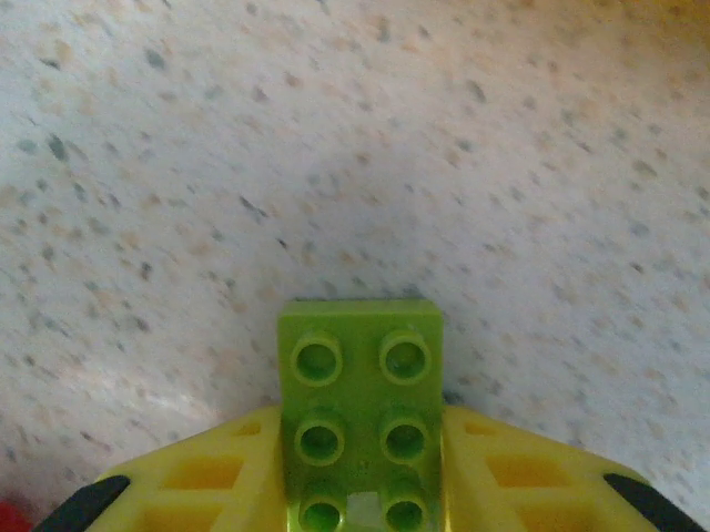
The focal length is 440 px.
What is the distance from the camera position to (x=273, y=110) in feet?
0.284

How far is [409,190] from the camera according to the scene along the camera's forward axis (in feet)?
0.295

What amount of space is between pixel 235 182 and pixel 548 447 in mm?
75

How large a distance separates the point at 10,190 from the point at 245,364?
0.059 metres

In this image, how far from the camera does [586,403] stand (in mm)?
99

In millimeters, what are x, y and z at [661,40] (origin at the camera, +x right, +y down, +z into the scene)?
(62, -46, 87)

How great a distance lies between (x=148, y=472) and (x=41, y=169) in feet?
0.211

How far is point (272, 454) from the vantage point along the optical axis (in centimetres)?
7.0

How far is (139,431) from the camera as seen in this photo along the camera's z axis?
96mm

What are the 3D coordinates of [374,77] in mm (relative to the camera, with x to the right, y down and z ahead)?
(4, -39, 86)

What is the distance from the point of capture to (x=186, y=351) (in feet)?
0.307

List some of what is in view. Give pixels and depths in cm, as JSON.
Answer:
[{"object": "lime green brick", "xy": [362, 378], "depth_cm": 8.1}]

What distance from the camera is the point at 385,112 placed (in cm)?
8.7

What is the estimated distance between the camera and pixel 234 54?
0.085 m

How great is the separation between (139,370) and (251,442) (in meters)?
0.036
